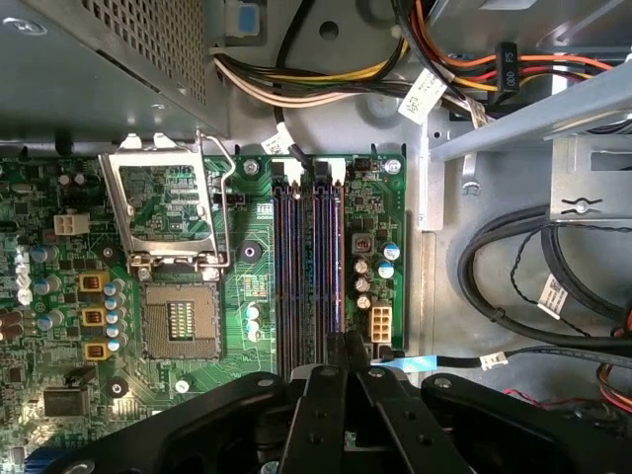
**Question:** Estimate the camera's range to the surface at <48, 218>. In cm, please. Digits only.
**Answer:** 20.1

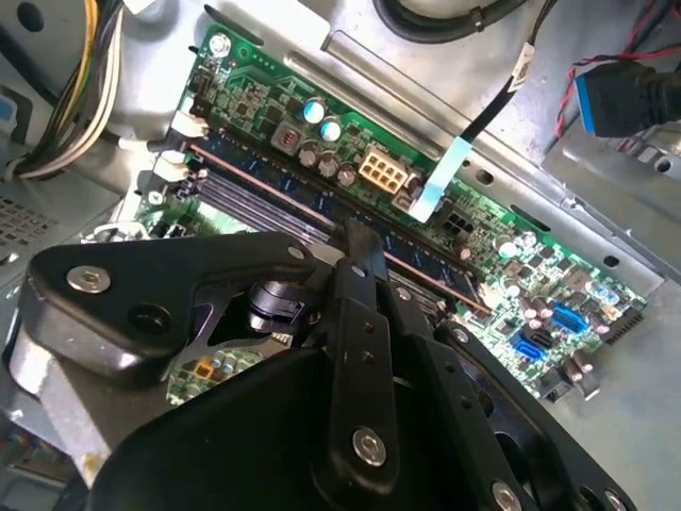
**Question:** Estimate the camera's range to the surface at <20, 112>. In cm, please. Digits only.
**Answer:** 18.2

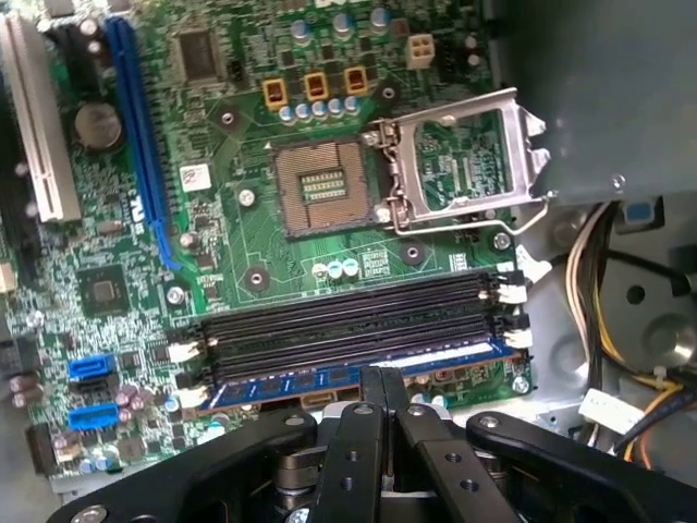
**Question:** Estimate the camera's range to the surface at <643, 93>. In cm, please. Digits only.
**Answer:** 12.3

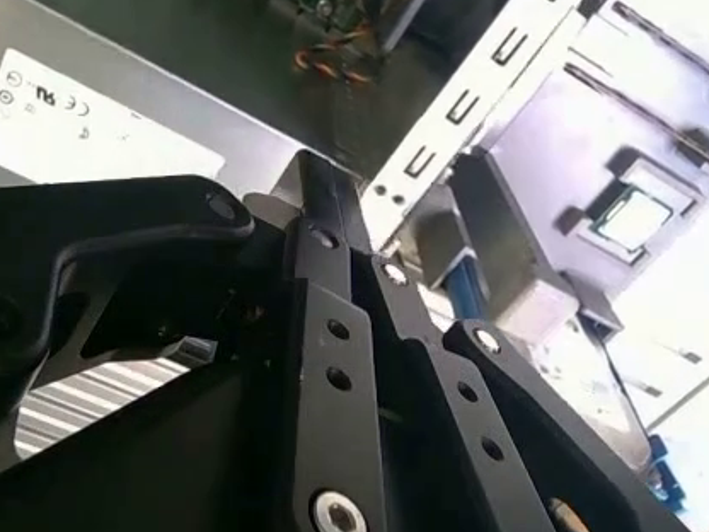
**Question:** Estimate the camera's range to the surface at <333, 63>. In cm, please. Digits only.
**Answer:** 29.7

